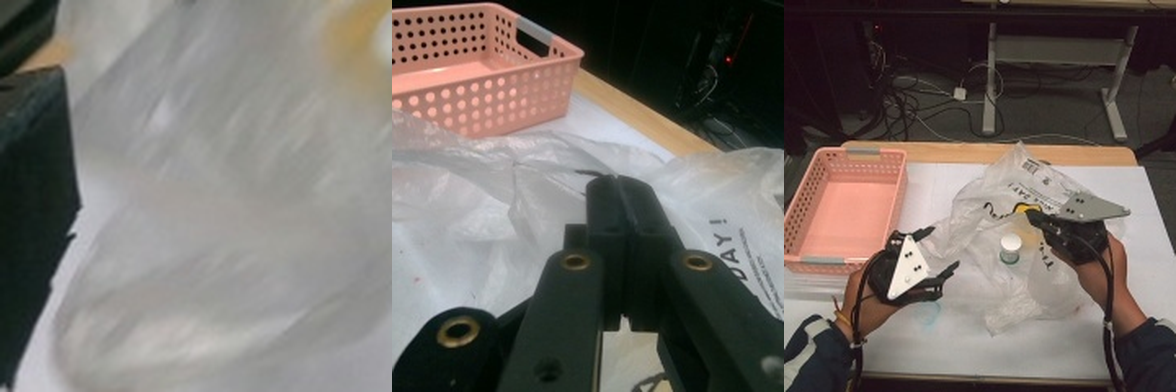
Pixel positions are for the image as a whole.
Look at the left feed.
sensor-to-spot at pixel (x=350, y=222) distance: 263 millimeters
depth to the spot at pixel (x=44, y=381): 289 millimeters
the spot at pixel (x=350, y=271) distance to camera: 250 millimeters
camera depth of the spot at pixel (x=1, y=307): 84 millimeters
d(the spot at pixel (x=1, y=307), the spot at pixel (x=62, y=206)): 23 millimeters
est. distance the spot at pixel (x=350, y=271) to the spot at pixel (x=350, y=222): 23 millimeters
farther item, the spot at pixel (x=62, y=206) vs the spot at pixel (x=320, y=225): The spot at pixel (x=320, y=225)
